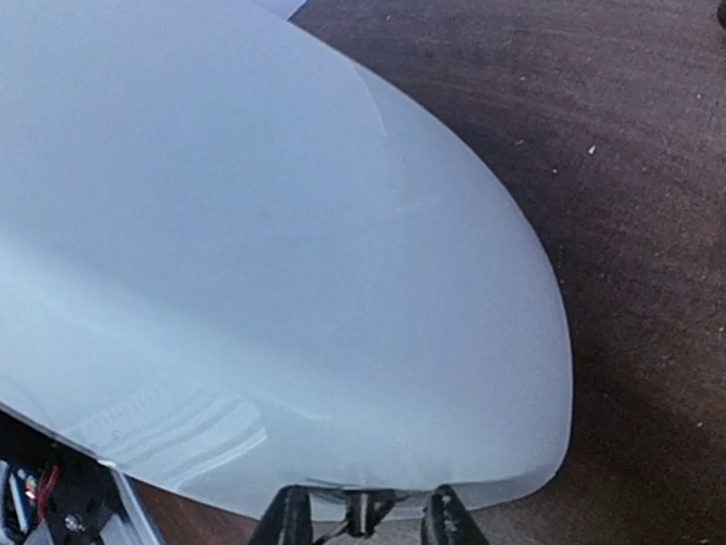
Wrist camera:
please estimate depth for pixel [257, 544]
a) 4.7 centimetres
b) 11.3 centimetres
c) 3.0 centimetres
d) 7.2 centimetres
d)
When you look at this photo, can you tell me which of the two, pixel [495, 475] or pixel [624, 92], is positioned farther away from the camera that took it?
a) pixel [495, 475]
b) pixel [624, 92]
b)
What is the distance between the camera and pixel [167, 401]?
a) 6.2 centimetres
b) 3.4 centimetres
a)
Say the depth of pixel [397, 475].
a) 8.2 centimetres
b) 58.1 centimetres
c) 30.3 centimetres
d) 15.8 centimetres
a)
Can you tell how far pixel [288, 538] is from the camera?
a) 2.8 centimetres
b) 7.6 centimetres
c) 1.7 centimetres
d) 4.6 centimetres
b)
